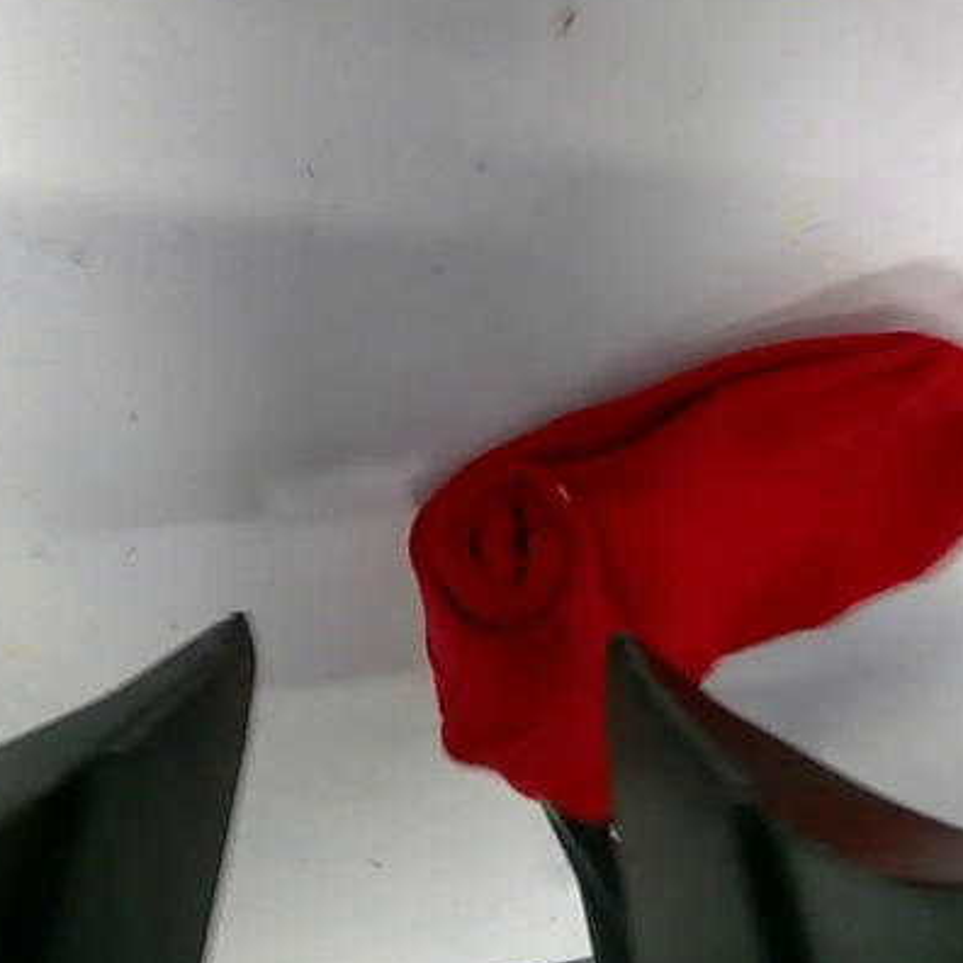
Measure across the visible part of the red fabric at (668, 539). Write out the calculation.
Physical span ≈ 11.6 cm
Endpoints: (443, 714), (930, 337)
Span in pixels = sqrt((930 - 443)^2 + (714 - 337)^2) = 616 px
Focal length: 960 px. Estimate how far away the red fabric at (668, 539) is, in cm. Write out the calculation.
Depth = focal length * physical span / span in pixels = 960 * 11.6 / 616 = 18.1 cm
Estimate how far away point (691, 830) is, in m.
0.09
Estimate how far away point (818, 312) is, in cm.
17.7
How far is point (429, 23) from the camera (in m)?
0.13
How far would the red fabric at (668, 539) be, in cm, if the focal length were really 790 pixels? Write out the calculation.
Depth = focal length * physical span / span in pixels = 790 * 11.6 / 616 = 14.9 cm
